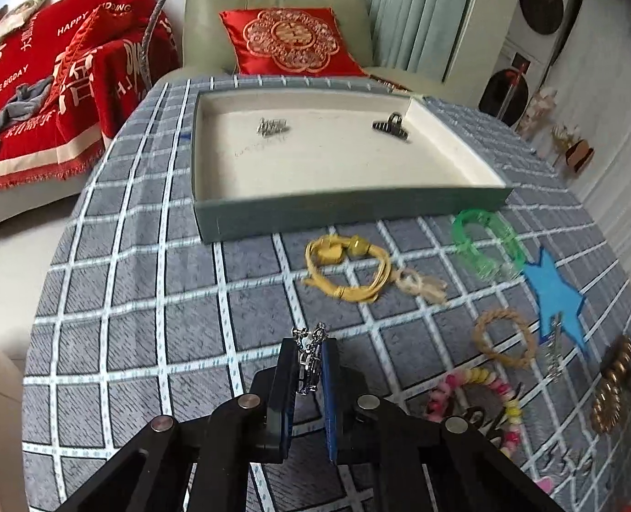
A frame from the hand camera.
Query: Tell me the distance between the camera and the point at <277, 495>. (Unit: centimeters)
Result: approximately 9.3 cm
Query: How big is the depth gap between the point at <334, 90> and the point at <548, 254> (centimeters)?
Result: approximately 8.1 cm
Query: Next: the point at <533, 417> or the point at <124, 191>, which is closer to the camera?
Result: the point at <533, 417>
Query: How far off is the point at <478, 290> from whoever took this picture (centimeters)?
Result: approximately 18.5 cm
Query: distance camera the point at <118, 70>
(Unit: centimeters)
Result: approximately 50.9 cm
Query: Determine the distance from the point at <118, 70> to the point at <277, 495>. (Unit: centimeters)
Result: approximately 91.8 cm
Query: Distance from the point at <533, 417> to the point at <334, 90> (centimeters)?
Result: approximately 39.0 cm
